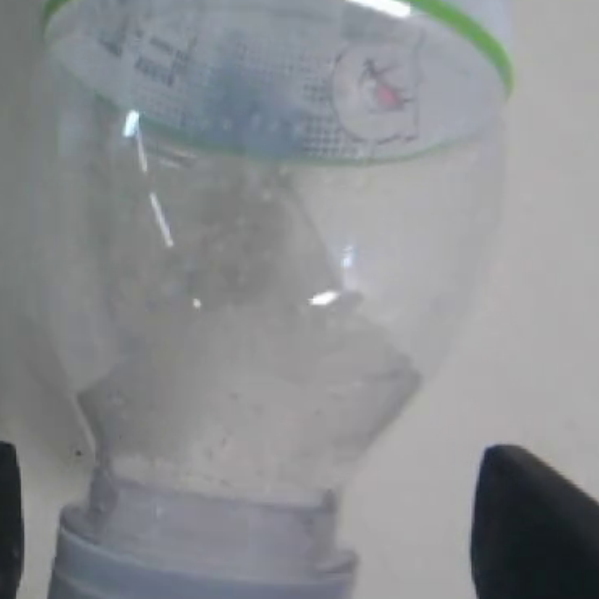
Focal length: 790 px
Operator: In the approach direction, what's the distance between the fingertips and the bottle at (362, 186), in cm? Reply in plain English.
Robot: 5.6 centimeters ahead.
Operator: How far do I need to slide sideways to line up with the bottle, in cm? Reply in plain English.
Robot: 2.5 centimeters right to line up with the bottle.
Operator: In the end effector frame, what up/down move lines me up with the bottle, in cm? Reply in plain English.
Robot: Target offset 3.3 centimeters up.
